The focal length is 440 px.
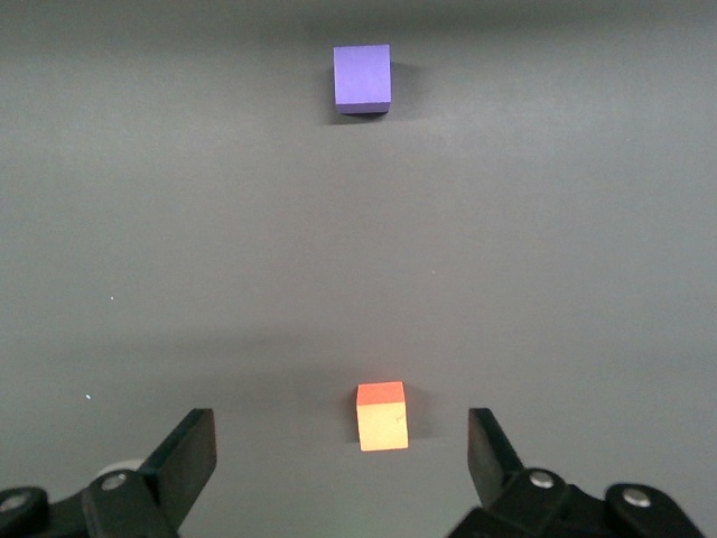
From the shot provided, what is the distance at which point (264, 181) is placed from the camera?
21.67 inches

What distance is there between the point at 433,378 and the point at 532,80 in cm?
39.9

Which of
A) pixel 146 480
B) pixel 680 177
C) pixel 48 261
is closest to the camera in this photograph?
pixel 146 480

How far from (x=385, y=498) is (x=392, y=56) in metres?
0.596

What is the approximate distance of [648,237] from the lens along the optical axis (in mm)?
550

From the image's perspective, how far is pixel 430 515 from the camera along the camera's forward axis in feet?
2.054

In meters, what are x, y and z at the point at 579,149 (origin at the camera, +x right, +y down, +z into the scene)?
(0.271, -0.150, 0.535)

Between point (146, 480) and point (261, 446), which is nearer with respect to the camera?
point (146, 480)

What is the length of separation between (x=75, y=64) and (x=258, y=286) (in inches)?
13.93

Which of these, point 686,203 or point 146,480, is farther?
point 686,203

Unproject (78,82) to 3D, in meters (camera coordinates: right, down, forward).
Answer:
(-0.352, -0.235, 0.535)

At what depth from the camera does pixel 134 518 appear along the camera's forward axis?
8.9 centimetres

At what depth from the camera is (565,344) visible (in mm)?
577

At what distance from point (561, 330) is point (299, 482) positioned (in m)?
0.424

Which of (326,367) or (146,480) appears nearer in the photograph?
(146,480)

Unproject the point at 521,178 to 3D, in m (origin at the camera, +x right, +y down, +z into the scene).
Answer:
(0.201, -0.115, 0.543)

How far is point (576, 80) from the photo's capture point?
0.521 m

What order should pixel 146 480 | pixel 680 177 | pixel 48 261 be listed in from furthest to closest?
pixel 48 261, pixel 680 177, pixel 146 480

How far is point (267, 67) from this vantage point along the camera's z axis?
1.731ft

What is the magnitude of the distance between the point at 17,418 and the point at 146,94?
1.616 feet

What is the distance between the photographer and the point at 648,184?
0.539 metres

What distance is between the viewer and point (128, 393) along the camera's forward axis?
1.984ft

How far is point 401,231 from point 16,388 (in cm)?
58.4
